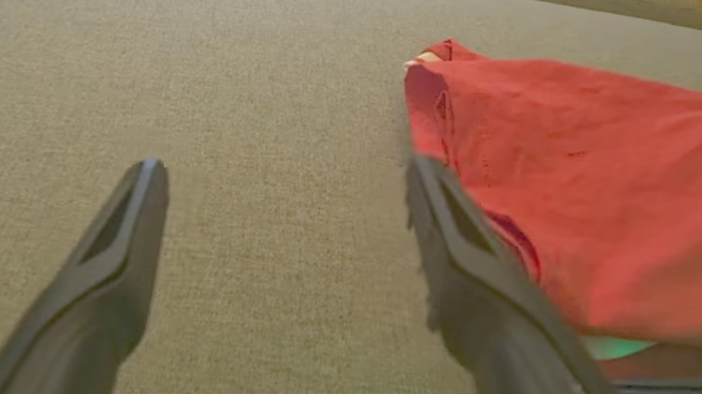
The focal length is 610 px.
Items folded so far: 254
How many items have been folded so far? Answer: So far, 254 items have been folded.
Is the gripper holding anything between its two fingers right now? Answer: No, there is nothing held between the two fingers.
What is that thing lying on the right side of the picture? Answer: It is a piece of red fabric that looks like a garment.
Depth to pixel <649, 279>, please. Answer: About 23.4 centimetres
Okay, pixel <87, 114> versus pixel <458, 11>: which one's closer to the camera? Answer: Pixel <87, 114>
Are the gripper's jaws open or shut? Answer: Wide open
